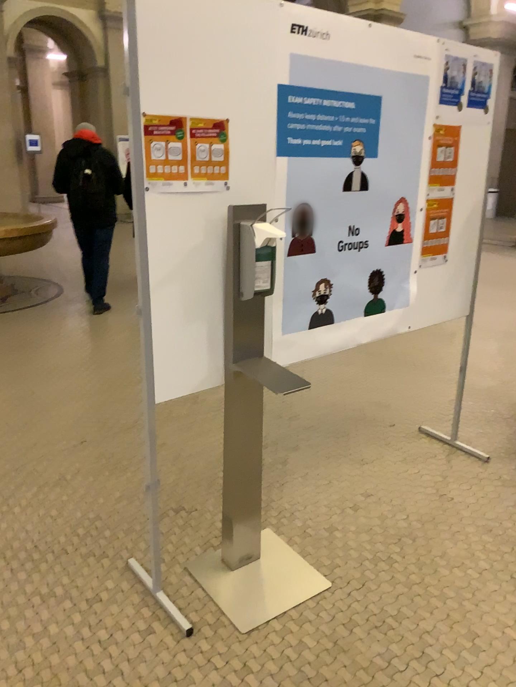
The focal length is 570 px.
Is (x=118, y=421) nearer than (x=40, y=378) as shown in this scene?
Yes

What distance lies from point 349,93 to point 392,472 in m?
1.76

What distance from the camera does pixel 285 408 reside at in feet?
11.5

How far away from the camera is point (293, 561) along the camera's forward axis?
2.18m

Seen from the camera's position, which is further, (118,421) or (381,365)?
(381,365)

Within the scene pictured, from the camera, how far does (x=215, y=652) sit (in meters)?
1.78

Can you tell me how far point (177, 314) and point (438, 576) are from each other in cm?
137

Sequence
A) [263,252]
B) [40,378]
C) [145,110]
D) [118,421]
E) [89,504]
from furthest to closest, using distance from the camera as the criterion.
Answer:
[40,378] → [118,421] → [89,504] → [263,252] → [145,110]

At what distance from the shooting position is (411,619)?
6.31 feet

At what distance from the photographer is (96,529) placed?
235cm

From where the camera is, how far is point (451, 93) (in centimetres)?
239

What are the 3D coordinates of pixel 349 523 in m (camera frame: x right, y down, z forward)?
(0.39, 0.80, 2.42)

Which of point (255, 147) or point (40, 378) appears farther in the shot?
point (40, 378)

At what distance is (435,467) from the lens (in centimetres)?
286

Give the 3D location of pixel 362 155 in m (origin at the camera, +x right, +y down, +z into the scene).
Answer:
(0.39, -0.67, 2.12)

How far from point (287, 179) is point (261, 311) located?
453mm

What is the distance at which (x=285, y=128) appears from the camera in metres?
1.86

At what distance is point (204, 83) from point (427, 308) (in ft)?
4.99

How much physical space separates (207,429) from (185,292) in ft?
5.28

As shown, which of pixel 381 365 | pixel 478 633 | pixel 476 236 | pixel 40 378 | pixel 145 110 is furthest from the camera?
pixel 381 365

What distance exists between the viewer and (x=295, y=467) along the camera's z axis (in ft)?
9.39

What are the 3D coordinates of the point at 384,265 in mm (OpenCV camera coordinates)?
(529, -292, 2367)

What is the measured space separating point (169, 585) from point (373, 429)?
1.59m
